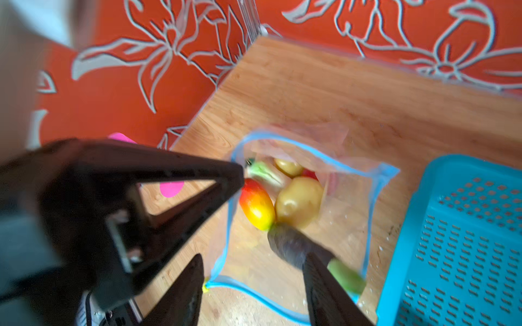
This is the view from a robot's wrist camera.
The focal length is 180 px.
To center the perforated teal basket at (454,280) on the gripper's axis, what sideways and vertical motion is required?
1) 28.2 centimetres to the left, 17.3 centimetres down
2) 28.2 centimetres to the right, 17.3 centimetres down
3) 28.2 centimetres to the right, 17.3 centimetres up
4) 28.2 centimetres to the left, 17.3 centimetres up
2) 28.2 centimetres to the right, 17.3 centimetres down
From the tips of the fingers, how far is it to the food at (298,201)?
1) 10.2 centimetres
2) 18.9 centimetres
2) 18.9 centimetres
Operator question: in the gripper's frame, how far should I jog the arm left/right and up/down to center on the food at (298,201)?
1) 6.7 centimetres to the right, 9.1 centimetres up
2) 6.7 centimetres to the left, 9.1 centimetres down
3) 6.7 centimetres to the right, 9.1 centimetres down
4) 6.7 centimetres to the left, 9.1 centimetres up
3) 6.7 centimetres to the right, 9.1 centimetres down
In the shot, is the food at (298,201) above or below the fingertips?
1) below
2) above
2) above
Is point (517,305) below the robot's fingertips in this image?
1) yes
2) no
1) yes
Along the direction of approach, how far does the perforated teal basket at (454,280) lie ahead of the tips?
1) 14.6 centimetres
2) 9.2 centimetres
2) 9.2 centimetres
